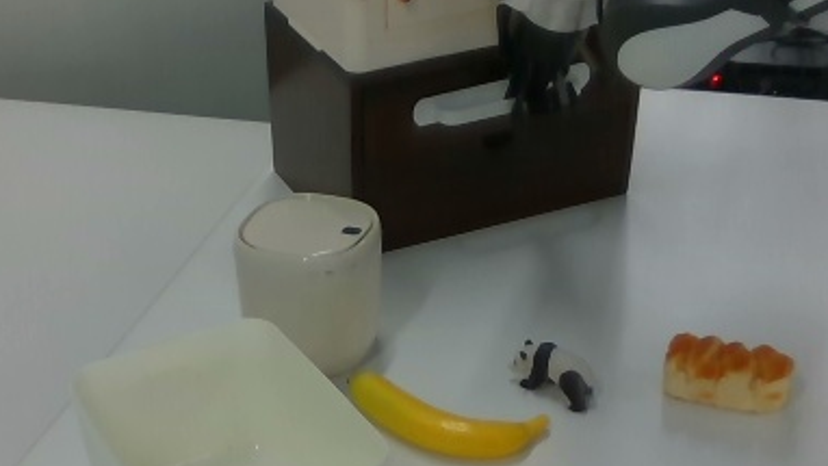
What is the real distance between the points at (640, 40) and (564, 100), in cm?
22.8
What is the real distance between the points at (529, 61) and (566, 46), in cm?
5.3
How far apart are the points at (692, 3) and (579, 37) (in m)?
0.215
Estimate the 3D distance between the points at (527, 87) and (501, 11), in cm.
8.0
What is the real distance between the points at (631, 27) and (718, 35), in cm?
6.7
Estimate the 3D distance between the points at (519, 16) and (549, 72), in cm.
7.0
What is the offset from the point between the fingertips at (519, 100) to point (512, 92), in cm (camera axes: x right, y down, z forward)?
-0.9, -0.7, -1.0
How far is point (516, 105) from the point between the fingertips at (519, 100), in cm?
2.3
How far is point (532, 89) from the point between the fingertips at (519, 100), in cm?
5.4
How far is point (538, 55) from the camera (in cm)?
125.6
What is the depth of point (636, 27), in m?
1.060
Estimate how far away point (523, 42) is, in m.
1.252
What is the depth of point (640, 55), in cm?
107.1
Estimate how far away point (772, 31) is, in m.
1.028
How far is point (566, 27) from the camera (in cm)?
120.0
